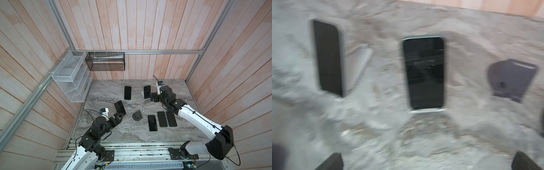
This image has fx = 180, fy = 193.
<question>How far back from the lens is the grey stand seen at 511,79, in centimeters? Number only.</question>
<answer>31.2</answer>
<question>Estimate the distance between the camera and the spot at pixel 298,3. [centimeters] Number only.</question>
<answer>56.6</answer>
<question>is the spot at pixel 411,118 behind the spot at pixel 370,56 depth-wise</question>
<answer>No</answer>
<question>Checking: how far is the spot at pixel 346,166 from my camera right now, in centimeters? Number only.</question>
<answer>9.2</answer>
<question>How far off is the spot at pixel 491,121 from whoever took this picture, in centimeters? Number only.</question>
<answer>33.8</answer>
<question>Is the spot at pixel 508,159 more than 43 cm from where the picture was taken?</question>
<answer>No</answer>
